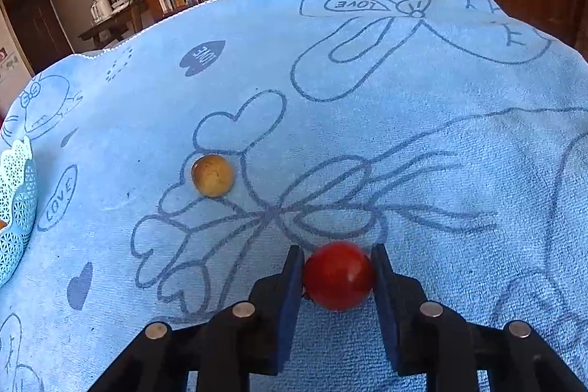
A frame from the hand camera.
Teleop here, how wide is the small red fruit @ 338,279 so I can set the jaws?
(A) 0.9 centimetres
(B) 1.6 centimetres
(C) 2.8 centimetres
C
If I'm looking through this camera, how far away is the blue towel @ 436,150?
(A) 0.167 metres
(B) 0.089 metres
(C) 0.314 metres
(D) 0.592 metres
A
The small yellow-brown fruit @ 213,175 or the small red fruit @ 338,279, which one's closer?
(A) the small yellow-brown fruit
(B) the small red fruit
B
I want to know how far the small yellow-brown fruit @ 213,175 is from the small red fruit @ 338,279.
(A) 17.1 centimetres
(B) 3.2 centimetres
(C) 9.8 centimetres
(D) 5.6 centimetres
C
